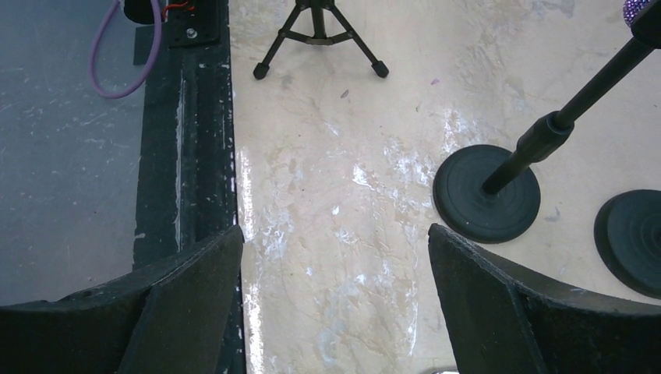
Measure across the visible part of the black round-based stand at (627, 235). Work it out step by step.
True span ≈ 9.4 cm
Edge pixels: (627, 192), (627, 285)
Span in pixels = 285 - 192 = 93 px
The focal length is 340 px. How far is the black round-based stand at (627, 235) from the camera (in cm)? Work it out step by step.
Distance = focal length · true span / span in pixels = 340 · 9.4 / 93 = 34.4 cm
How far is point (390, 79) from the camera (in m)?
0.42
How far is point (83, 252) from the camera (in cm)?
36.3
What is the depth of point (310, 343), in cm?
32.8
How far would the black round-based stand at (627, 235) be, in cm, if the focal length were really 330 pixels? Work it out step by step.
Distance = focal length · true span / span in pixels = 330 · 9.4 / 93 = 33.4 cm
